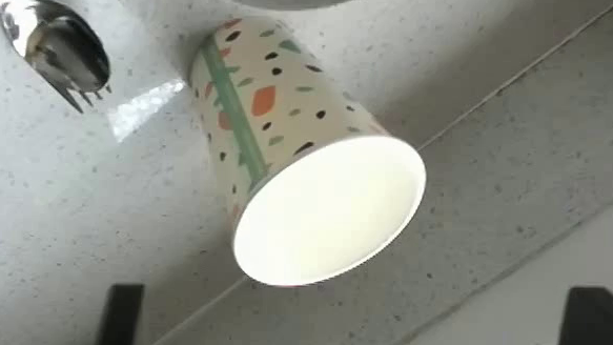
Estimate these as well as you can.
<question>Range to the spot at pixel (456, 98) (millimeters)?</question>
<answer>About 501 mm</answer>
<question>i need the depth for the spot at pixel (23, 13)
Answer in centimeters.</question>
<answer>About 31.9 cm</answer>
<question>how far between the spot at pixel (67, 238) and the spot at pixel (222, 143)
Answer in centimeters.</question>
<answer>About 14.7 cm</answer>
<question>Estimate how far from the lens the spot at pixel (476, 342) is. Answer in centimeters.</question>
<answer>About 43.3 cm</answer>
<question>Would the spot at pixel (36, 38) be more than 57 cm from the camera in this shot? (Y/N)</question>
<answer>N</answer>
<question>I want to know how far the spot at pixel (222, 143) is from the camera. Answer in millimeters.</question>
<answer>About 343 mm</answer>
